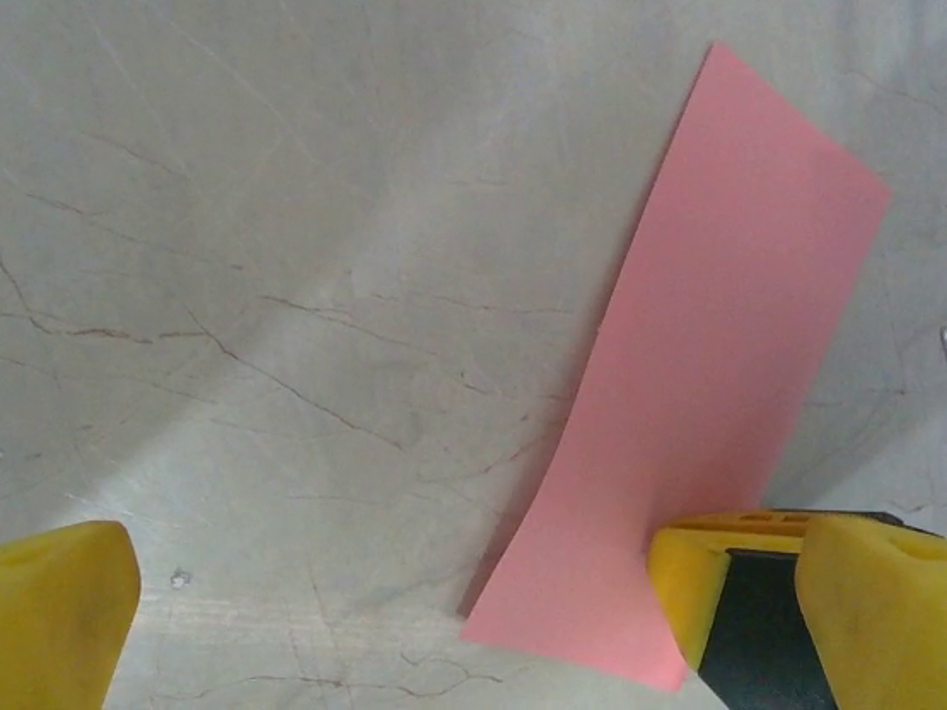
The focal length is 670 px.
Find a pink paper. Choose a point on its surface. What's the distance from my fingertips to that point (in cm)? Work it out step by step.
Where the fingertips would meet: pixel (465, 556), depth ≈ 9.3 cm
Pink paper: pixel (763, 215), depth ≈ 22.8 cm
Forward = object depth − fingertip depth = 22.8 − 9.3 = 13.5 cm
Right of the fingertips ≈ 10.3 cm
Down from the fingertips ≈ -6.5 cm
Total distance = √(forward² + right² + down²) = √(13.5² + 10.3² + (-6.5)²) = 18.2 cm
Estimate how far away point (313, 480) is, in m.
0.175
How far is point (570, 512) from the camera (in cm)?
20.9
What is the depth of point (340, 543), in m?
0.180
